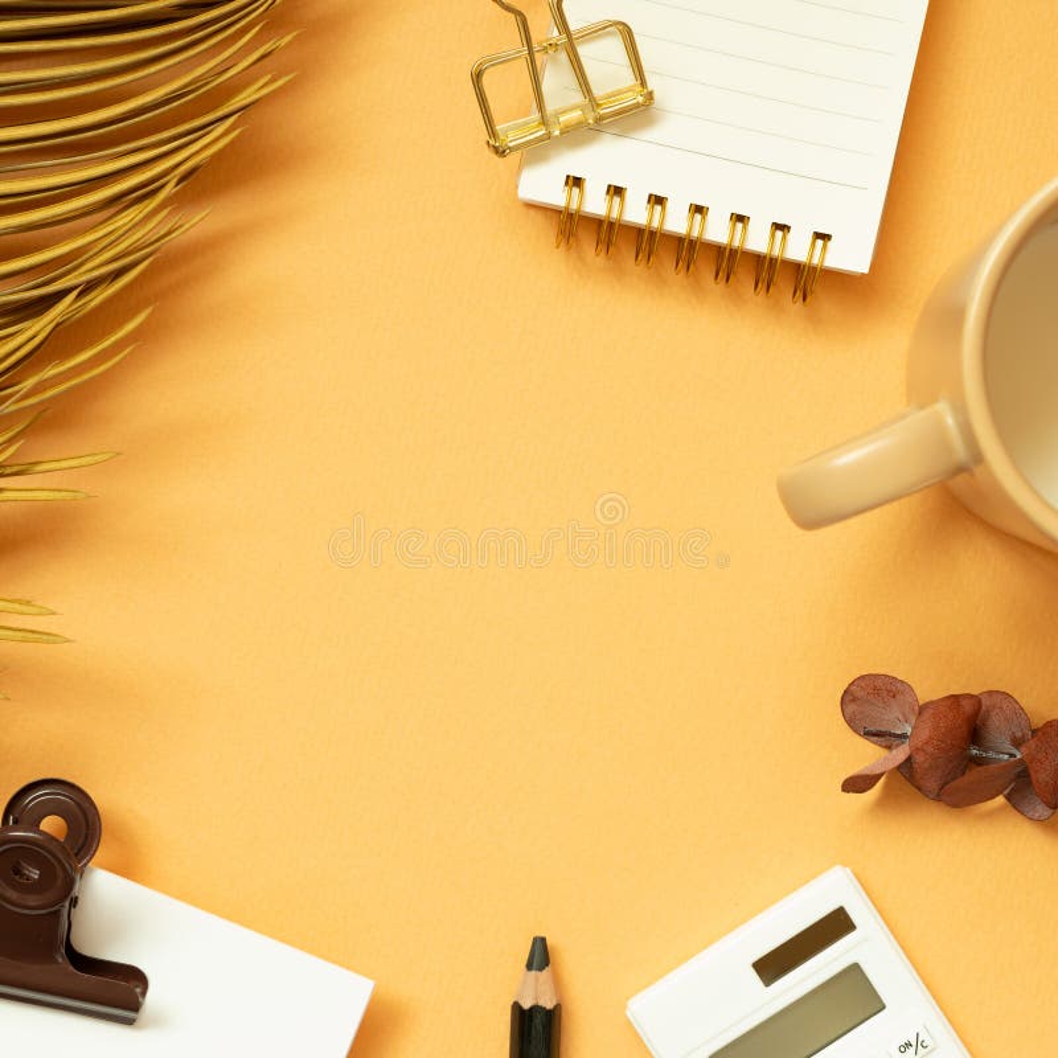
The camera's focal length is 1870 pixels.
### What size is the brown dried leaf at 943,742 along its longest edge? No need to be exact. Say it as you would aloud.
Two centimetres

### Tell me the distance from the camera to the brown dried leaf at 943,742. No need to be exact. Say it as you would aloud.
Thirty-eight centimetres

